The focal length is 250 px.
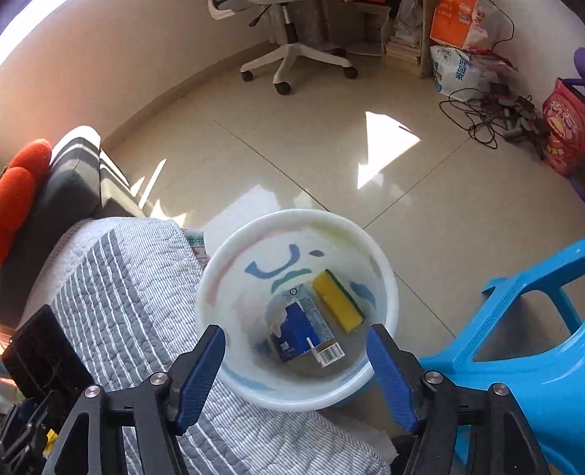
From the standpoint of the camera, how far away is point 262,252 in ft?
0.939

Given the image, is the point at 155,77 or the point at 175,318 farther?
the point at 155,77

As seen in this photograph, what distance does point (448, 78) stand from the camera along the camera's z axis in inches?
29.66

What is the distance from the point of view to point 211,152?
2.783 feet

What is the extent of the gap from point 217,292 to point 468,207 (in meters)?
0.645

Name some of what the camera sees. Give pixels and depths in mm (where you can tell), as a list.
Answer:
- bin (222, 279): 253 mm
- office chair (290, 40)
- blue milk carton (301, 329): 313 mm
- blue plastic stool (553, 392)
- yellow sponge (337, 301): 320 mm

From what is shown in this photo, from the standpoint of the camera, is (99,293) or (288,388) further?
(99,293)

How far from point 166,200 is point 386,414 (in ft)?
2.896

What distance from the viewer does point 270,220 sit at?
25.5 centimetres

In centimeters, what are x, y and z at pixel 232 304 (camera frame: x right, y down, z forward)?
(-6.7, 7.4, 26.8)

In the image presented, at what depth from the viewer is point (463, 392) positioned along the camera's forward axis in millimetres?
58

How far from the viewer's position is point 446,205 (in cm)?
56.4

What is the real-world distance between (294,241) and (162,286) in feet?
0.583

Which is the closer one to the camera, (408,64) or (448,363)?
(448,363)

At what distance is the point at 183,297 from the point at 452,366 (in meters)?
0.386

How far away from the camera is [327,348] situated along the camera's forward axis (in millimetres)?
306

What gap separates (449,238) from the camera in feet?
1.708

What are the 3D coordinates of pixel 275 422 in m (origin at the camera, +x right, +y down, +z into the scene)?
(-0.018, 0.186, 0.201)
